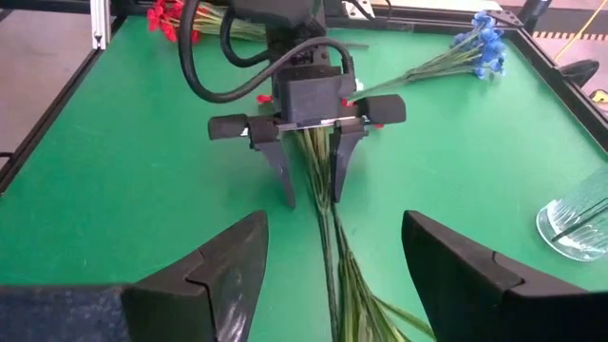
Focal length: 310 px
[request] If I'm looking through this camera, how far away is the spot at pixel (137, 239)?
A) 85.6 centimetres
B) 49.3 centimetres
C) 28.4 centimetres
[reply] C)
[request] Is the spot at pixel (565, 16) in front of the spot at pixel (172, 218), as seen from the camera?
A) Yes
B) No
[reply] B)
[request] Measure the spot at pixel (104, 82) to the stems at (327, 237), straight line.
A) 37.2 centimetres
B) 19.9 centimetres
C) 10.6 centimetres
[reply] A)
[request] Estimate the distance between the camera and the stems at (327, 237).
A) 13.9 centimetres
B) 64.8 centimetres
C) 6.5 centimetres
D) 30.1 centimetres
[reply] D)
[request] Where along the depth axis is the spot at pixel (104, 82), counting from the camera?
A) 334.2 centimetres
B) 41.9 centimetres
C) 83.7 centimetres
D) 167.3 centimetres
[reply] B)
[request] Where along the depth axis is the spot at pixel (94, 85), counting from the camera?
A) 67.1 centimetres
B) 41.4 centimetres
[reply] B)
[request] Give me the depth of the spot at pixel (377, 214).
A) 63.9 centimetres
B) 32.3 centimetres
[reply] B)
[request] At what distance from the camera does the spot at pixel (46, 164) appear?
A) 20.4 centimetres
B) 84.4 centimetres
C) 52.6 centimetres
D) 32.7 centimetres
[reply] D)
